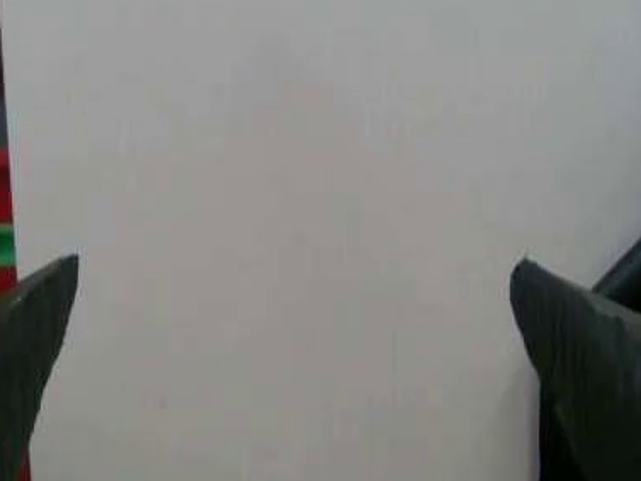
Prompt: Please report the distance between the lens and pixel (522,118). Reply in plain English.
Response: Somewhere near 18 in.

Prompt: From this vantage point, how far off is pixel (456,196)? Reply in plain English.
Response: Looks like 18 in.

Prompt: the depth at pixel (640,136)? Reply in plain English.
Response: It's 18 in away.

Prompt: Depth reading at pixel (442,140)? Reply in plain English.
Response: I'd estimate 18 in.

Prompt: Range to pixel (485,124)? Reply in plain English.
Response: 18 in from the camera.

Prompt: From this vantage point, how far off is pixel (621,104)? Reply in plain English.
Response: It's roughly 18 in from the lens.

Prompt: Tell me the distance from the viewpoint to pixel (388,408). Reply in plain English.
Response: It's roughly 19 in from the lens.

